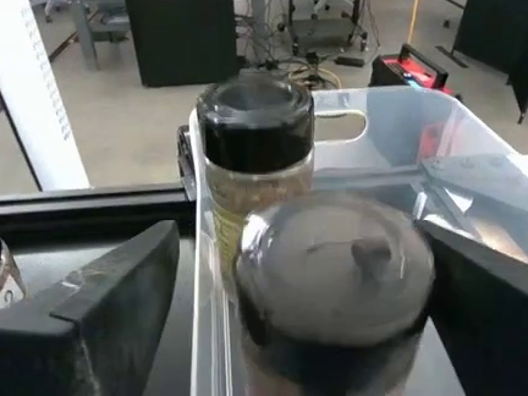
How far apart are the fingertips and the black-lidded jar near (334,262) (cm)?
Approx. 2.5 cm
